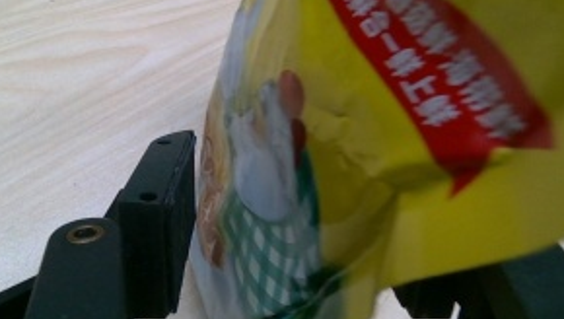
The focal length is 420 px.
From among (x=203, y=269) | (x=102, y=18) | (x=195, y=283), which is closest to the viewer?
(x=203, y=269)

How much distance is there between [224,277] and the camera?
0.333ft

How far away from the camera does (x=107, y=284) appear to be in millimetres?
61

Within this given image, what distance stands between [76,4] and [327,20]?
20.8cm

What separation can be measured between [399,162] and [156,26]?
209 millimetres

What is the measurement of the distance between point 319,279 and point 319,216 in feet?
0.037

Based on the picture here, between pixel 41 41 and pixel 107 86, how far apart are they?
42mm

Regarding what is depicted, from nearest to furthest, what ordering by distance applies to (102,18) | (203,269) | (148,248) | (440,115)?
(440,115), (148,248), (203,269), (102,18)

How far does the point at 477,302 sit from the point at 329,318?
0.026 meters

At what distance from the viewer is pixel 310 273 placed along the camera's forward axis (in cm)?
7.1

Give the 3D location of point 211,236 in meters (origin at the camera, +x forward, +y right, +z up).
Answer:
(0.108, -0.019, -0.020)

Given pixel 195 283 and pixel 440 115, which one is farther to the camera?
pixel 195 283

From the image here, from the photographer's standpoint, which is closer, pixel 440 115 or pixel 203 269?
pixel 440 115

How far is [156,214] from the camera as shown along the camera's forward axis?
0.253 feet

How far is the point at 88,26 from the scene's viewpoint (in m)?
0.213

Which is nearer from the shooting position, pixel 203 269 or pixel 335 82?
pixel 335 82

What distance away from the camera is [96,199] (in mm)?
157

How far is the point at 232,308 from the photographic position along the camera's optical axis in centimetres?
10.0

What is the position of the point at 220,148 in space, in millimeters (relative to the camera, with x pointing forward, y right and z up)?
(101, -15, 3)

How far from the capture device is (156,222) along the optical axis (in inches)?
3.05

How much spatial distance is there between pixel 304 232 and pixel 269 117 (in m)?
0.021

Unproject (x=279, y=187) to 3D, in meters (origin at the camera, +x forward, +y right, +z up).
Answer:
(0.074, -0.001, -0.005)

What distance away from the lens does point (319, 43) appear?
6.1 centimetres
